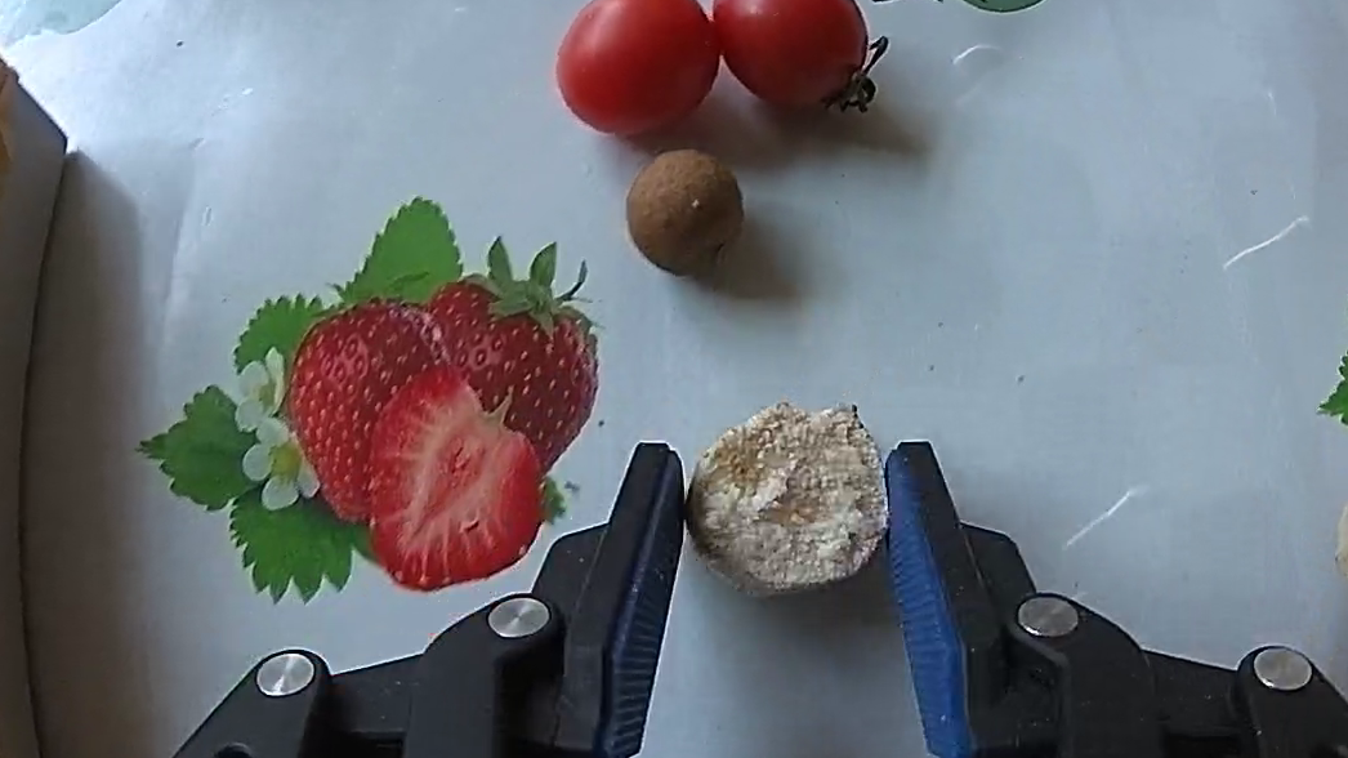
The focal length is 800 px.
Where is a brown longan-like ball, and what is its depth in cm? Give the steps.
Location: (682, 210)
Edges: (641, 254), (727, 168)
Size in pixels = sqrt((727 - 641)^2 + (254 - 168)^2) = 122 px
Actual size: about 2.2 cm
Depth = focal length * actual size / size in pixels = 800 * 2.2 / 122 = 14.4 cm
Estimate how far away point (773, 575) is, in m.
0.110
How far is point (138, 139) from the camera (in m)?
0.141
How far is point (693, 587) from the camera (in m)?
0.126
